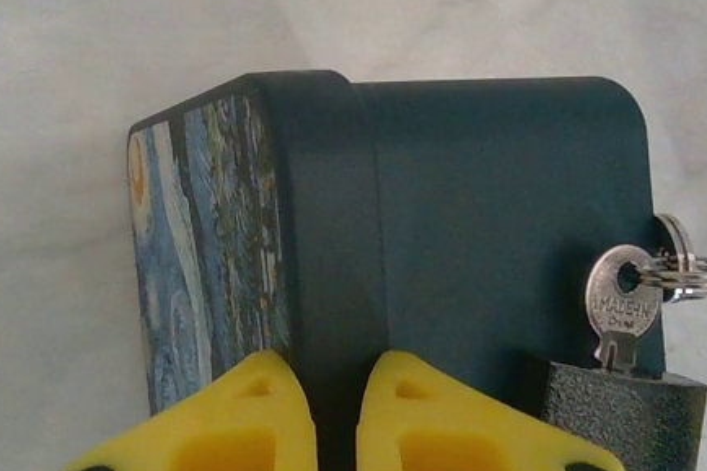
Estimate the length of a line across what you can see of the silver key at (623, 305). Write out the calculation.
Physical span ≈ 2.0 cm
Edge pixels: (623, 245), (623, 370)
Apparent span = 370 - 245 = 125 px
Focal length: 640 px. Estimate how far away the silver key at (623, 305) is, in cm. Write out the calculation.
Depth = focal length * physical span / apparent span = 640 * 2.0 / 125 = 10.2 cm
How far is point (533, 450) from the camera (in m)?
0.065
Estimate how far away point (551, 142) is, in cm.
10.6
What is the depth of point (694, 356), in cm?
29.8
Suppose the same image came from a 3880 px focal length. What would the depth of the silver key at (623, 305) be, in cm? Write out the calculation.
Depth = focal length * physical span / apparent span = 3880 * 2.0 / 125 = 62.1 cm
